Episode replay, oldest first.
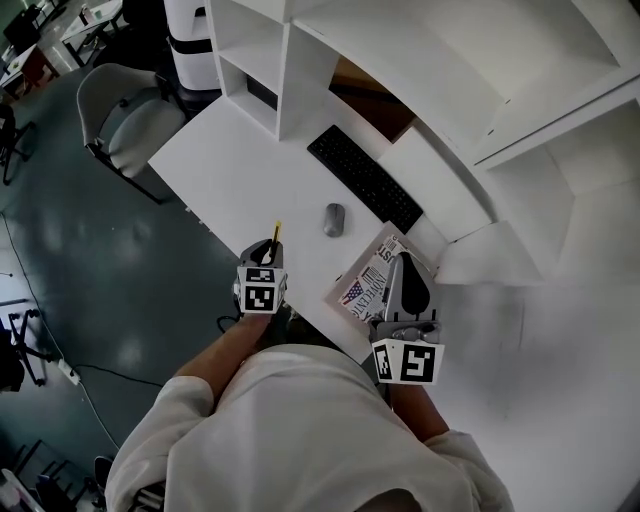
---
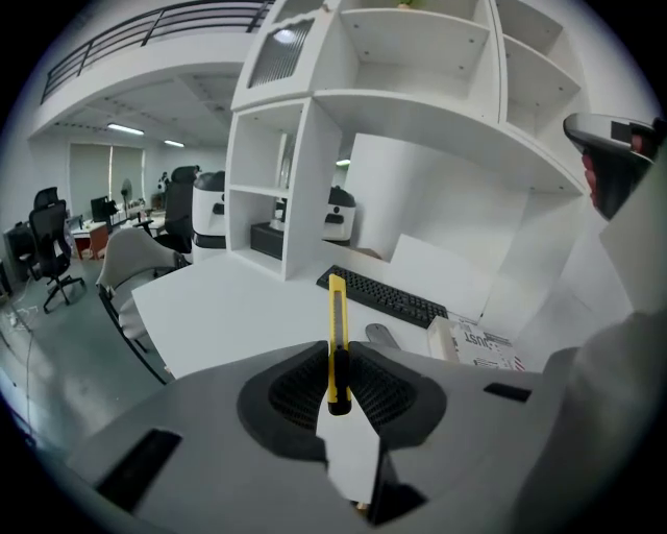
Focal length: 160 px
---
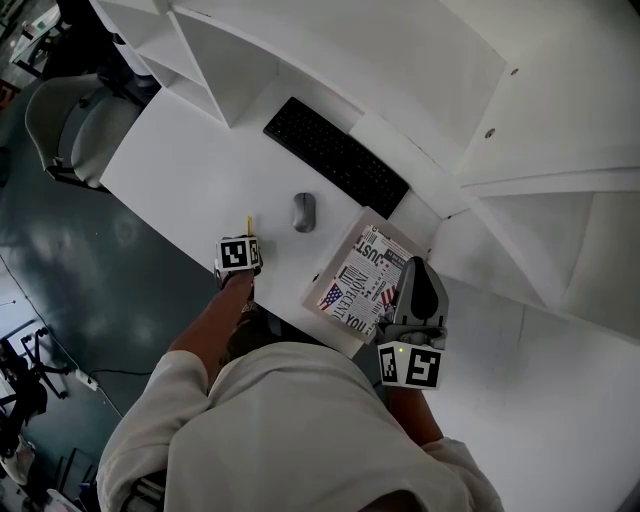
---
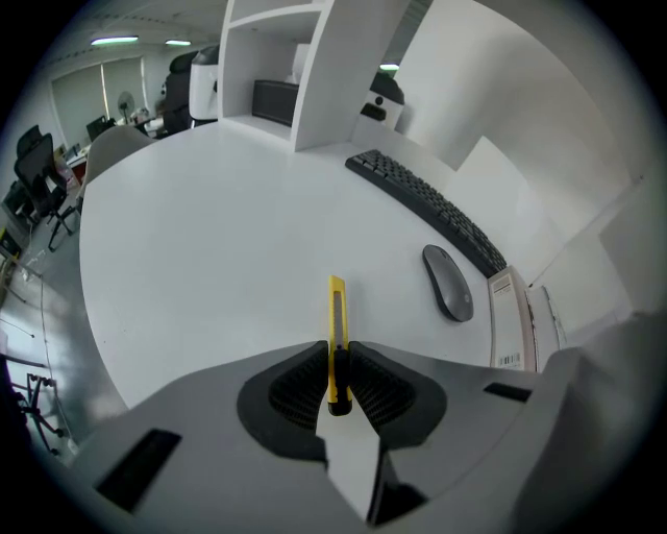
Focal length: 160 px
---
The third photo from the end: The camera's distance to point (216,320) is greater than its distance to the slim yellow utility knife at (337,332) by 17.9 cm.
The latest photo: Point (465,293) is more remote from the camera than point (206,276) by 3.9 cm.
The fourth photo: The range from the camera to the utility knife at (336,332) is 11.1 cm.
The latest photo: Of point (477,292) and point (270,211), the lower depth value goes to point (270,211).
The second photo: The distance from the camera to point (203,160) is 337.6 cm.
